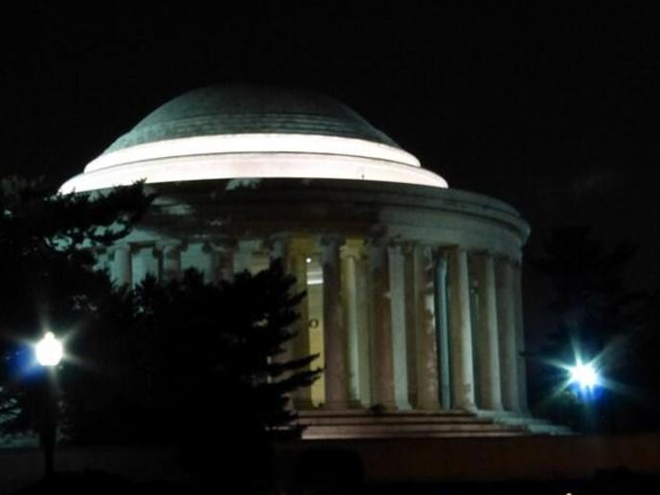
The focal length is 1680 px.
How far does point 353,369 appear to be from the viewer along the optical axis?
76399mm

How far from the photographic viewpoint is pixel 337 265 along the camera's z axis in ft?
243

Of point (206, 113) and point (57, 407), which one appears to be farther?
point (206, 113)

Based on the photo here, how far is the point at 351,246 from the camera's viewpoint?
76487mm

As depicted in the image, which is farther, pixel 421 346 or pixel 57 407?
pixel 421 346

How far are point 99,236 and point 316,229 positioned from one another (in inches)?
545

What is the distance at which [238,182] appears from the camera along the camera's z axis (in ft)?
240

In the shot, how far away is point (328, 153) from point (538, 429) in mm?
16542

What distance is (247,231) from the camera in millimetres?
73710

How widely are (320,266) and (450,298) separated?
6.32 m

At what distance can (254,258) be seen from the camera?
7507 cm

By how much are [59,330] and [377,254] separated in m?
23.0

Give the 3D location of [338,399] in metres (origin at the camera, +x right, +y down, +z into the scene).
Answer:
(0.38, 6.67, 73.68)

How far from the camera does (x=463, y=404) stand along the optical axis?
7811cm

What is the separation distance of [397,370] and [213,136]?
45.3 feet

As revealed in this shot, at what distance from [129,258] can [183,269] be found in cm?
267

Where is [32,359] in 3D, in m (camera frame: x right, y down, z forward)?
(-9.66, 3.65, 54.41)

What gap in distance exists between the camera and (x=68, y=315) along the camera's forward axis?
185ft

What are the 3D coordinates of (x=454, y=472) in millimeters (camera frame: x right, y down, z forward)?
(4932, 8938, 66862)

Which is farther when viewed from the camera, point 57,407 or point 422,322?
point 422,322

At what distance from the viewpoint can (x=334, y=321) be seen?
74.3m
